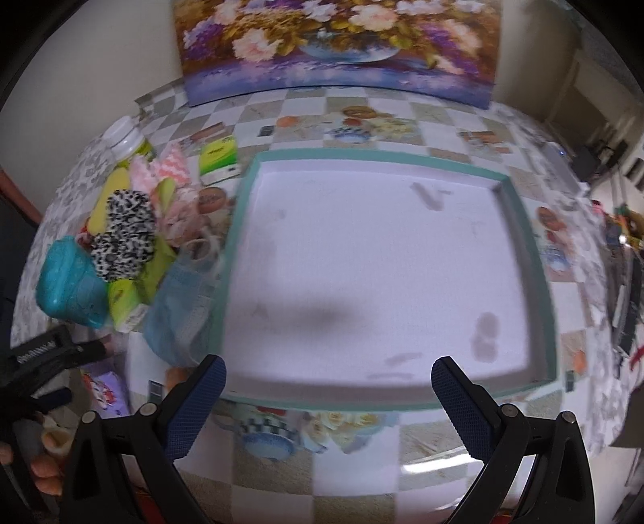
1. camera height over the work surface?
0.195m
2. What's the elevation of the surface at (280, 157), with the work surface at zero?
0.022m
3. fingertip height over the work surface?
0.061m
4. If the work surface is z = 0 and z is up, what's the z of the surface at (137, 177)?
0.068m
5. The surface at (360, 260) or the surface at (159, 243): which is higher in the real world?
the surface at (159, 243)
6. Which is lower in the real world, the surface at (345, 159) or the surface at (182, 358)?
the surface at (345, 159)
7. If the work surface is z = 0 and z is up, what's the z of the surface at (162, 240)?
0.027m
